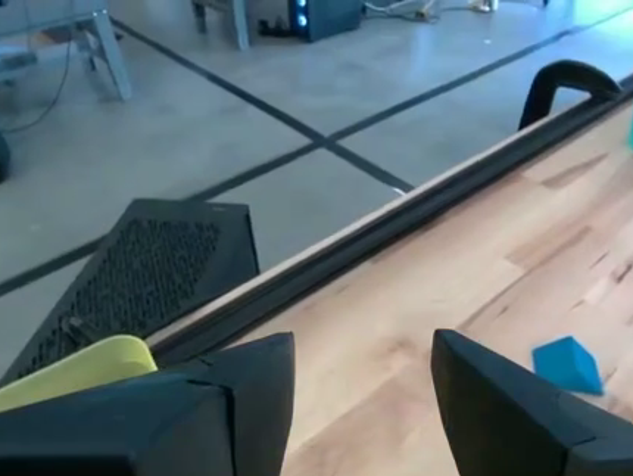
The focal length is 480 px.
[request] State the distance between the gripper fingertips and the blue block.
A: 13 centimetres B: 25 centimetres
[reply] B
